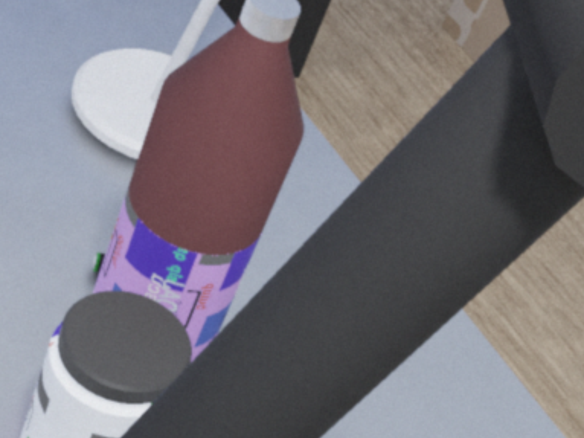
the surface at (x=301, y=229) or the bottle near (x=211, y=170) nearer to camera

the bottle near (x=211, y=170)

What's the z-distance of the jar near (x=96, y=386) from the camera, in meters? A rough figure will do.

about 0.77 metres

What depth would a depth sensor at the camera report for the surface at (x=218, y=325), in meters? A rough figure will do.

about 0.90 metres

Order the surface at (x=427, y=70) and the surface at (x=160, y=305) by distance to the camera: which is closest?

the surface at (x=160, y=305)

depth from camera for the surface at (x=255, y=281)
In meters, please. A rough figure will do.

about 1.06 metres

From the camera, how far is the surface at (x=418, y=157), in meters? A rough figure will do.

about 0.41 metres

How far is the surface at (x=528, y=49) from where the picture was taken, in meters? A rough figure will do.

about 0.38 metres

